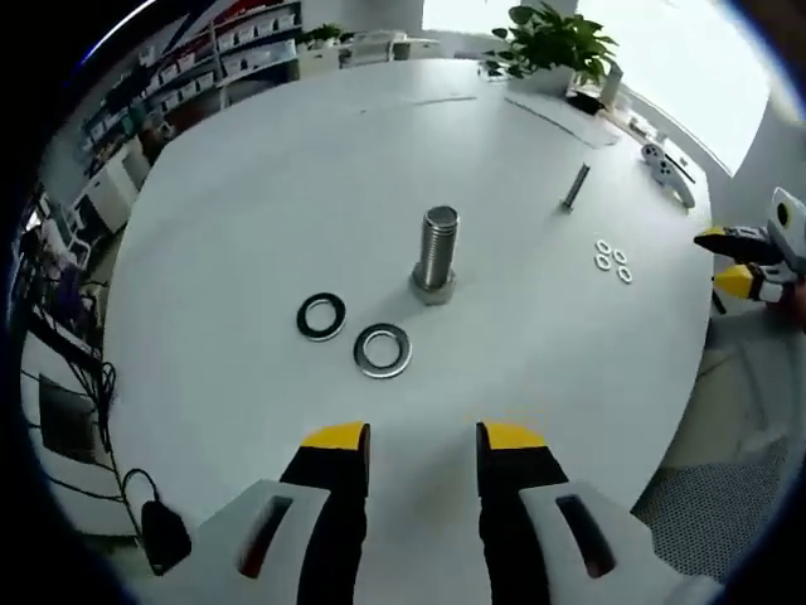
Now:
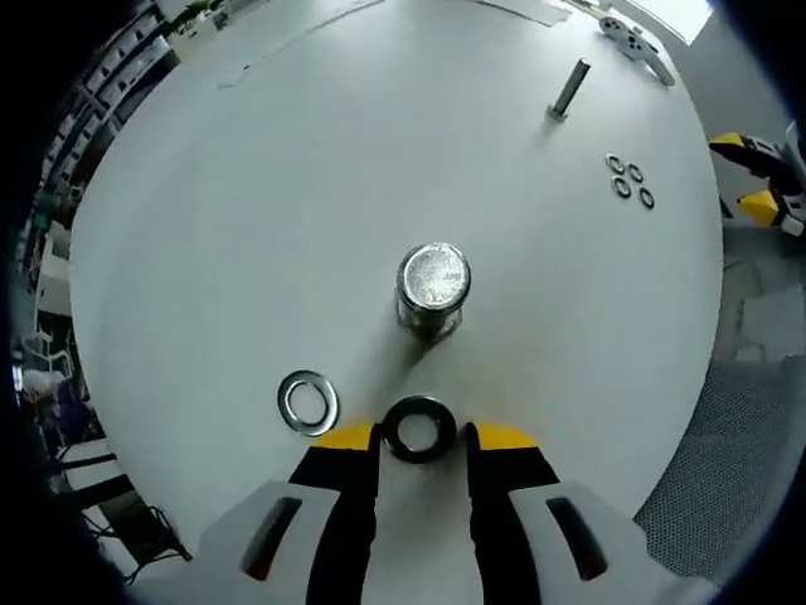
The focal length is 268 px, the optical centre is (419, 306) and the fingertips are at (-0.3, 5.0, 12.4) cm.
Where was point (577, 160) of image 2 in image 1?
[572, 240]
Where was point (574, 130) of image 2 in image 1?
[578, 220]
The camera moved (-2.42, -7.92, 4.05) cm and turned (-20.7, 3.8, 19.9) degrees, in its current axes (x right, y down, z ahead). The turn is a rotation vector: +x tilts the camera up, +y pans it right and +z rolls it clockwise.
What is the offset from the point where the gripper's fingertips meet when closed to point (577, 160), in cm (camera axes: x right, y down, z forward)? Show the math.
In image 1: (572, 240)
Lens distortion: too large to triangulate
Depth ~ 14.7 cm
Right of the camera ~ 11.4 cm
Down from the camera ~ -10.5 cm
Offset = (right, down, depth) - fingertips = (11.4, -10.5, 14.7) - (-0.3, 5.0, 12.4) = (11.7, -15.5, 2.3) cm
Would closing now pinch that exact spot? no
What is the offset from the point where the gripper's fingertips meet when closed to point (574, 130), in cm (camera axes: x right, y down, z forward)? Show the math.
In image 1: (578, 220)
Lens distortion: too large to triangulate
Depth ~ 15.1 cm
Right of the camera ~ 12.3 cm
Down from the camera ~ -14.0 cm
Offset = (right, down, depth) - fingertips = (12.3, -14.0, 15.1) - (-0.3, 5.0, 12.4) = (12.6, -19.0, 2.7) cm
Would closing now pinch that exact spot? no
